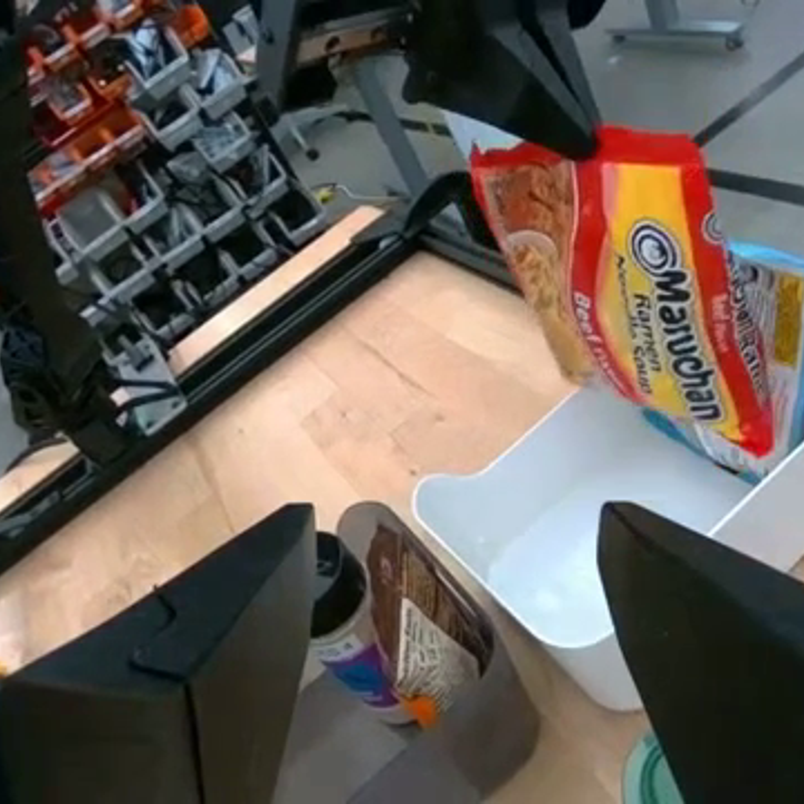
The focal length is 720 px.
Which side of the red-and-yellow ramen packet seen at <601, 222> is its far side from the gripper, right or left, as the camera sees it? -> right
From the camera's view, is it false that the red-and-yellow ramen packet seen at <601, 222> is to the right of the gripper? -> no
